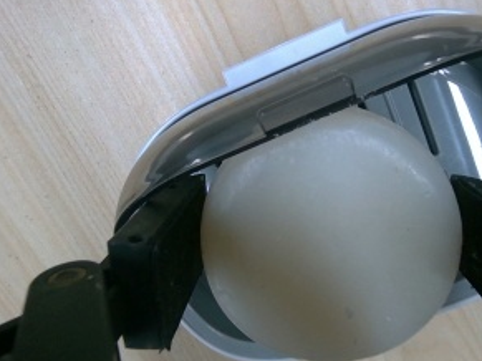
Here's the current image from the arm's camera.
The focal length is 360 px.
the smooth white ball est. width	5.8 cm
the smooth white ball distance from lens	7.6 cm
